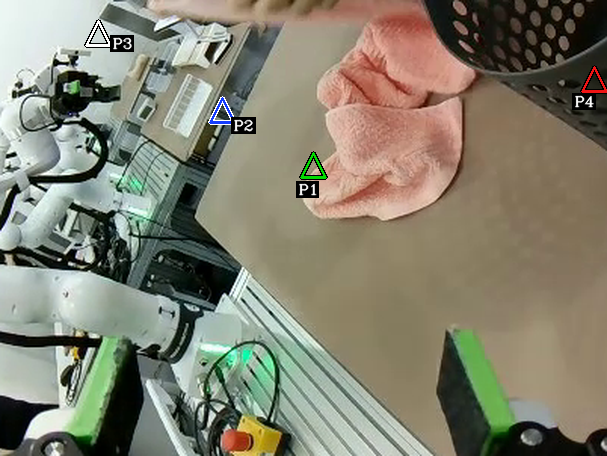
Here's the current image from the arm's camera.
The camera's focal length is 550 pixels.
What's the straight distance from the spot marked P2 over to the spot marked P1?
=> 1.3 metres.
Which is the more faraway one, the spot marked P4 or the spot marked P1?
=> The spot marked P1.
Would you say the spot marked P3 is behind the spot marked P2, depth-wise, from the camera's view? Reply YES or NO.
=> YES.
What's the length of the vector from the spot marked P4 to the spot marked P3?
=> 4.2 metres.
